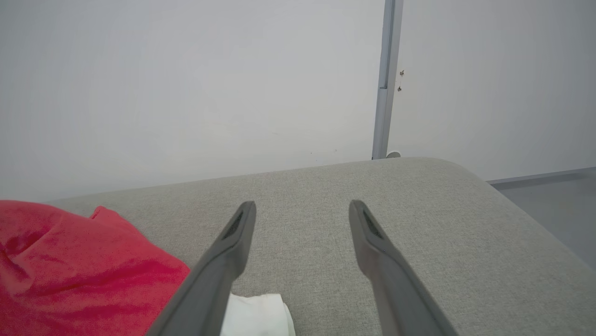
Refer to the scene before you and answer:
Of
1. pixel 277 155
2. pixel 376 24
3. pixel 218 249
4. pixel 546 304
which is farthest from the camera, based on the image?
pixel 277 155

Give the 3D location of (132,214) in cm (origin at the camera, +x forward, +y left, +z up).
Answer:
(36.3, 26.2, -7.6)

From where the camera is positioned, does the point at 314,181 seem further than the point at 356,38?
No

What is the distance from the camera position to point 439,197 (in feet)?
1.128

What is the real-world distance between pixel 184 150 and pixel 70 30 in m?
0.316

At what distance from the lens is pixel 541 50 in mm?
597

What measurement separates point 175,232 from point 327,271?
21.3 cm

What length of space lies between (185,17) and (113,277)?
1.502ft

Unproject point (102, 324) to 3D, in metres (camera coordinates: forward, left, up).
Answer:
(0.201, 0.178, -0.144)

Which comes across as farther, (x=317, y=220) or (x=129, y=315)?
(x=317, y=220)

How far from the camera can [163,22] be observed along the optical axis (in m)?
0.443

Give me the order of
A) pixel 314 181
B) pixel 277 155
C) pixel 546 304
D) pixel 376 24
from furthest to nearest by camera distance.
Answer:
pixel 277 155, pixel 376 24, pixel 314 181, pixel 546 304

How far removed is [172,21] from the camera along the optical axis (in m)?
0.444

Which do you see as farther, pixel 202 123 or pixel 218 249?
pixel 202 123

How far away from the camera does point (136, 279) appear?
0.769ft

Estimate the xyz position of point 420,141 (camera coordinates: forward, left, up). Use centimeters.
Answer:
(69.5, -37.1, 7.5)

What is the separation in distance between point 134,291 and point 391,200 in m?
0.332

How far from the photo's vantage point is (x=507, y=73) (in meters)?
0.618

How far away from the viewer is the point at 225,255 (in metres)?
0.078

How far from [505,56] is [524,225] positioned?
0.549 meters

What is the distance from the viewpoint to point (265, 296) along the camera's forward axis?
21.9cm

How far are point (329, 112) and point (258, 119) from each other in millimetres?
176

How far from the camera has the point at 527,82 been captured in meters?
0.637
